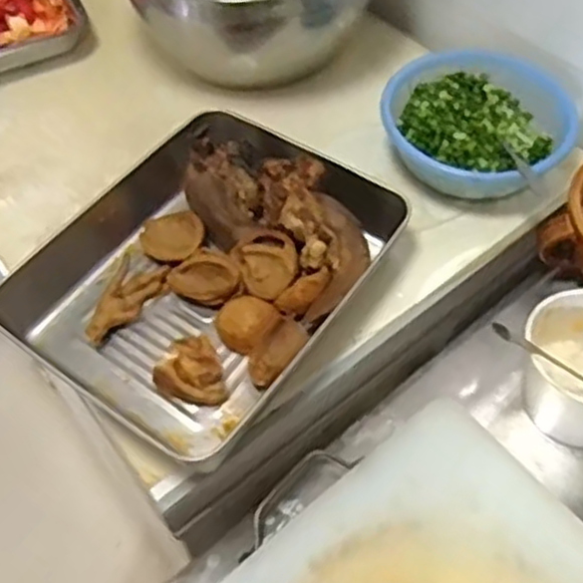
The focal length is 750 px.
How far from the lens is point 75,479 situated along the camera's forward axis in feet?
4.684

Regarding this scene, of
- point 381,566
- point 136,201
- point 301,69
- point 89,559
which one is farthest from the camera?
point 89,559

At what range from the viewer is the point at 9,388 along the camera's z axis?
1.710 meters

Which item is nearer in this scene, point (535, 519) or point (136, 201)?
point (535, 519)

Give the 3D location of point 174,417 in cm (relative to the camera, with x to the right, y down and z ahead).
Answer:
(-9.1, 9.7, 60.2)

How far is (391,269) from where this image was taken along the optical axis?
2.216 ft

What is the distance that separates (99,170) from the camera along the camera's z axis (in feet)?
2.396

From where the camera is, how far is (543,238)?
2.246 ft

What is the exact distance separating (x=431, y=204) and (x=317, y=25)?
0.703 ft

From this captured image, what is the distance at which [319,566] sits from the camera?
58.0 centimetres

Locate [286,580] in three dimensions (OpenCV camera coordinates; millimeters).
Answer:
(-4, 209, 578)

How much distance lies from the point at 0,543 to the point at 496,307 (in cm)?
104.6

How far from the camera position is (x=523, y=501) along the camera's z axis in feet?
1.964

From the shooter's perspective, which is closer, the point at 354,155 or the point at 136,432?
the point at 136,432

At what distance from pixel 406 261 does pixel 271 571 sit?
27.9 centimetres

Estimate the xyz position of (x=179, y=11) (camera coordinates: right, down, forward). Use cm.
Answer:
(-11.8, -29.4, 76.1)

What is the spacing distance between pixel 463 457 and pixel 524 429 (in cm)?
8.8

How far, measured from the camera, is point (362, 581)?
0.576 m

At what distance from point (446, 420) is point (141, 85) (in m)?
0.467

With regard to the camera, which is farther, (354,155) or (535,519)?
(354,155)

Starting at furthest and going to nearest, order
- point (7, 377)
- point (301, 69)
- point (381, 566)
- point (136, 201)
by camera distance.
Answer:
point (7, 377), point (301, 69), point (136, 201), point (381, 566)

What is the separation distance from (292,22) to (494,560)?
20.27 inches

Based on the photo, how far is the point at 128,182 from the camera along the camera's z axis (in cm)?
68.7
